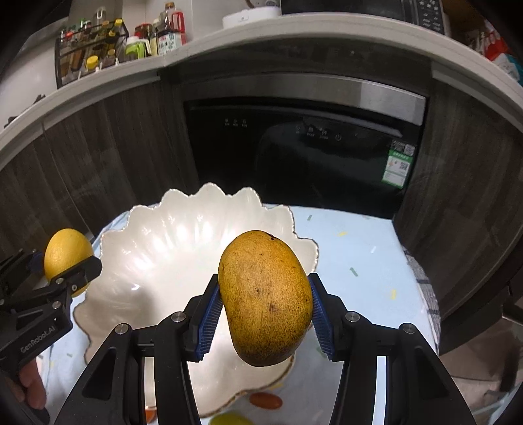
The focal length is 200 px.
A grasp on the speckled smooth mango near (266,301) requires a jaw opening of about 4 centimeters.
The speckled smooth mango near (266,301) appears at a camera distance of 9 centimeters.
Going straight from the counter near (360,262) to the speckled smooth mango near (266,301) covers 21 centimeters.
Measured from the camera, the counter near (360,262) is 25 centimeters away.
